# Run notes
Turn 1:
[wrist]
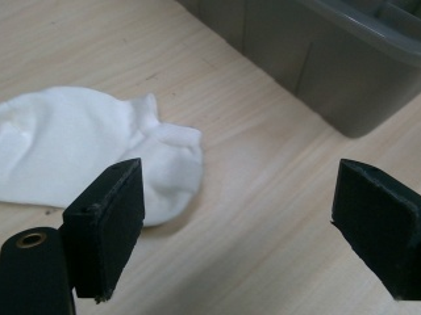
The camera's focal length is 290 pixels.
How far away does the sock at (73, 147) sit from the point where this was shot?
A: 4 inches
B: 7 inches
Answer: B
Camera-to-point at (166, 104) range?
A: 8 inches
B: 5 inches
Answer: A
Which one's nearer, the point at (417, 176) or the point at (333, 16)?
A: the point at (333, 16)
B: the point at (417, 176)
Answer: A
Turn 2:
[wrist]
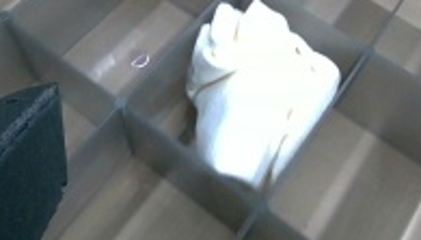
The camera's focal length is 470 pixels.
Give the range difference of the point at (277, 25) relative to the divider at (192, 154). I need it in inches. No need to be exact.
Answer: 1 inch.
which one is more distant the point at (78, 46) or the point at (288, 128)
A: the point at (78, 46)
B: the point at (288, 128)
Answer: A
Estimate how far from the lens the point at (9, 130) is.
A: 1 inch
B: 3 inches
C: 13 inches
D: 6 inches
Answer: B
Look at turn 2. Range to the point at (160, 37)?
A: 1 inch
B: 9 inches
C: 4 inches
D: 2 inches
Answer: B
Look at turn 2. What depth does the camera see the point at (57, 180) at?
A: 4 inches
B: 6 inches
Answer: A
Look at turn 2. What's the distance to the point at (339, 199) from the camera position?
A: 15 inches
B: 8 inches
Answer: B
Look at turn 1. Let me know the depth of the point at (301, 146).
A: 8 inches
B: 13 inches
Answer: A
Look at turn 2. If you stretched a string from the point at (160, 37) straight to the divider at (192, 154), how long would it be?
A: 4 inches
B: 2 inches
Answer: A
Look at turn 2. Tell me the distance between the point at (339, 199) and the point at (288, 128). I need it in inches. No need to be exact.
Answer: 2 inches.
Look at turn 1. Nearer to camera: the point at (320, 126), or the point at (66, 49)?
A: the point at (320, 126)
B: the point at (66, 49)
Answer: A
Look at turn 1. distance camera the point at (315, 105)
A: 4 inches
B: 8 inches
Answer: B
